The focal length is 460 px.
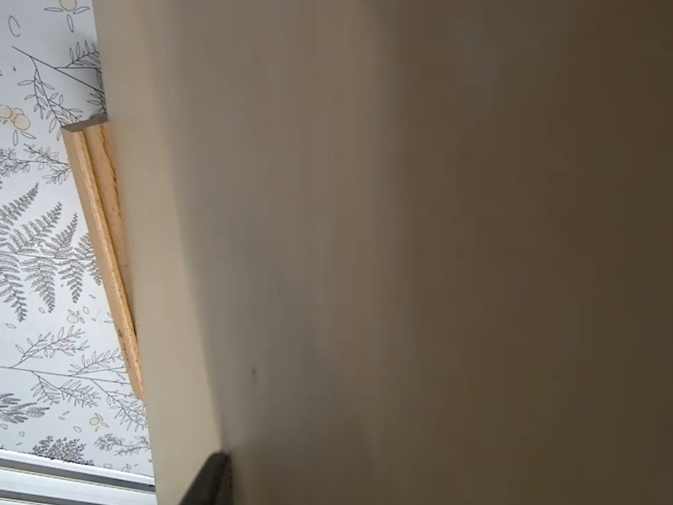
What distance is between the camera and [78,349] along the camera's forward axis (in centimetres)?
36.8

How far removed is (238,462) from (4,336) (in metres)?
0.333

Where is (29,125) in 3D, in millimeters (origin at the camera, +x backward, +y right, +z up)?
(-285, -200, 78)

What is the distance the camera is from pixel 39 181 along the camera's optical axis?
0.991 ft

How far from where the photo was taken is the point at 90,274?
13.55 inches

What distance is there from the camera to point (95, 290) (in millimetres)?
352

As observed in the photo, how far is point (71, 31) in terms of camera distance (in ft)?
0.891

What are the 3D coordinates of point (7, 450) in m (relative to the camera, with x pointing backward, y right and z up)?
(-0.382, -0.271, -0.151)

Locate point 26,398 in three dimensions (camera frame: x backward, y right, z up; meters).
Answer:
(-0.369, -0.248, -0.108)

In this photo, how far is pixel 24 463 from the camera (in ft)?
1.301

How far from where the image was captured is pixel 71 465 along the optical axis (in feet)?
1.365

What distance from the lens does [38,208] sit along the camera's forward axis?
12.18 inches

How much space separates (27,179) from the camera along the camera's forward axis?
0.979 ft
